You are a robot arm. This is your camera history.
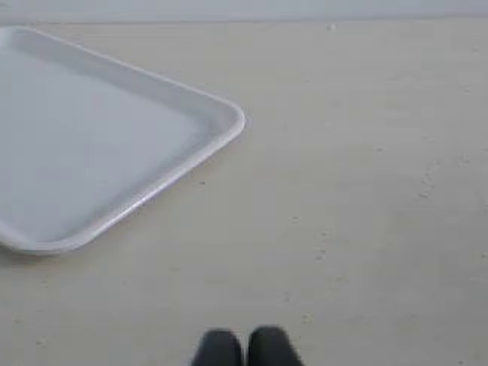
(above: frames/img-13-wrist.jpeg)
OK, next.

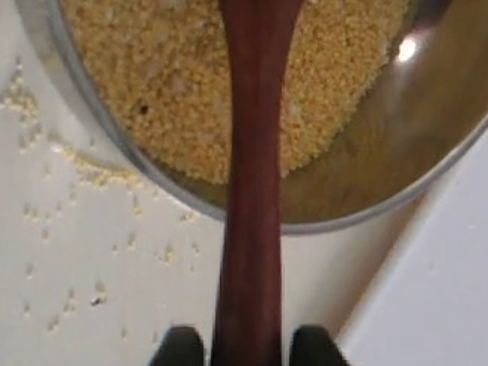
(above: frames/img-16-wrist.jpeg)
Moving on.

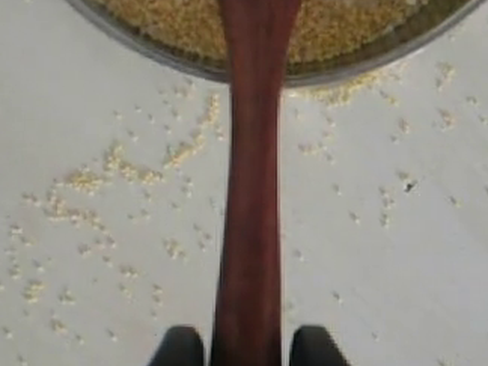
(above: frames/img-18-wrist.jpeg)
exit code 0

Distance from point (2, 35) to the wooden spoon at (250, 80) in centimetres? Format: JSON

{"value_cm": 14.7}

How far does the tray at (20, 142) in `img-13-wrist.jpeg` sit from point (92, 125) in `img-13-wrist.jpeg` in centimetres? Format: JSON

{"value_cm": 5.0}

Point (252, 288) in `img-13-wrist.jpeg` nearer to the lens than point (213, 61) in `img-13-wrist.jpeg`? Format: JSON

{"value": true}

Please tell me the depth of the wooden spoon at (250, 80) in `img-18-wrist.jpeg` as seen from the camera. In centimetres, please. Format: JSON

{"value_cm": 11.4}

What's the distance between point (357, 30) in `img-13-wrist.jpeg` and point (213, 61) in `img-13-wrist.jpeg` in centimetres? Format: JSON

{"value_cm": 14.6}

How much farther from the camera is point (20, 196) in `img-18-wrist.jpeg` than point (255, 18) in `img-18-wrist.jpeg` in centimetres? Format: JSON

{"value_cm": 12.8}

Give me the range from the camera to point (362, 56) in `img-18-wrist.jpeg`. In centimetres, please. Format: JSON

{"value_cm": 18.0}

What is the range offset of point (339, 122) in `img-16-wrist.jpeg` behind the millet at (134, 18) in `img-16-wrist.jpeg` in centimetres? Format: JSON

{"value_cm": 5.2}

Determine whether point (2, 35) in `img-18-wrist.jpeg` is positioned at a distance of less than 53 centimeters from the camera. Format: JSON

{"value": true}

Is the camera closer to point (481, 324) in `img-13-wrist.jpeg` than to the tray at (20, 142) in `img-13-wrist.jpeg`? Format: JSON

{"value": true}

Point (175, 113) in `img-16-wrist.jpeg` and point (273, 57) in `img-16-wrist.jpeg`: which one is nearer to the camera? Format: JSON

{"value": "point (273, 57) in `img-16-wrist.jpeg`"}

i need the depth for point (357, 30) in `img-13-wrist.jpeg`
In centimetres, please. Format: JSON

{"value_cm": 66.8}

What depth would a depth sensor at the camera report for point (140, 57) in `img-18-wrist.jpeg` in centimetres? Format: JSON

{"value_cm": 23.7}

